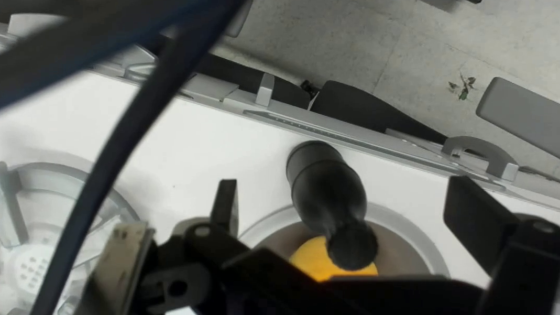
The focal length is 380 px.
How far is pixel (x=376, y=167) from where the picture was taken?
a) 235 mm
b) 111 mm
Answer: a)
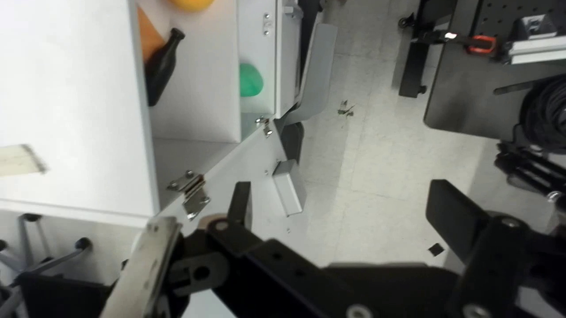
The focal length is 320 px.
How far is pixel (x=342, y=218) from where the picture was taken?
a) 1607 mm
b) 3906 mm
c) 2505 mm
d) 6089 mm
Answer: a)
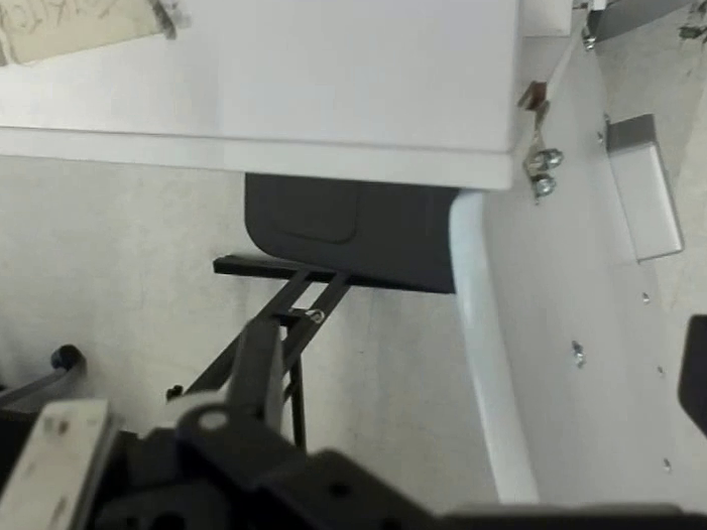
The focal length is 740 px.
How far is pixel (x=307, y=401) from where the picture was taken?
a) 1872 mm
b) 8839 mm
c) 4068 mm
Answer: a)
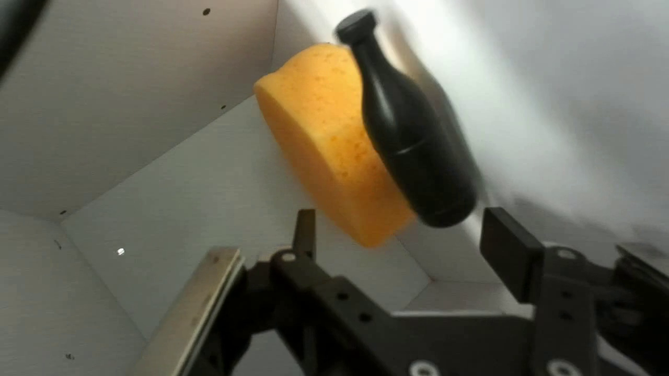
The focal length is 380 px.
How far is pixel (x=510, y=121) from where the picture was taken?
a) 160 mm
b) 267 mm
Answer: a)
